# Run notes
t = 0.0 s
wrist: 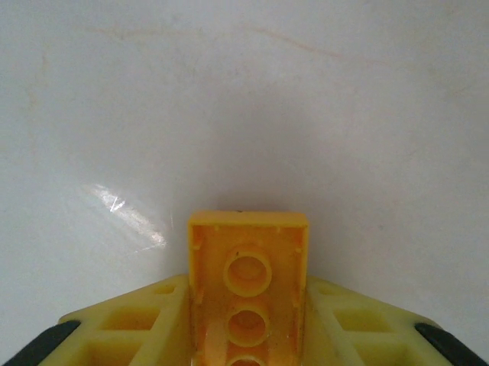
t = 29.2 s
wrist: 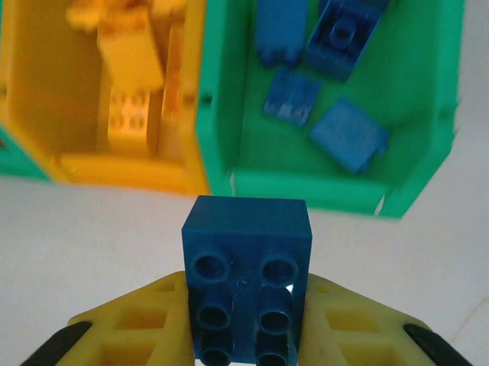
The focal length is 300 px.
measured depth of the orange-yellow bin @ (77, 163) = 204mm
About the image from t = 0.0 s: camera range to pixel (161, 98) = 91mm
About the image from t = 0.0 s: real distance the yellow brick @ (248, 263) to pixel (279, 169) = 30mm
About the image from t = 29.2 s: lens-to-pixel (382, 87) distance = 206mm
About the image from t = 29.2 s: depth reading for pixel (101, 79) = 244mm
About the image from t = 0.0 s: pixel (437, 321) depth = 99mm
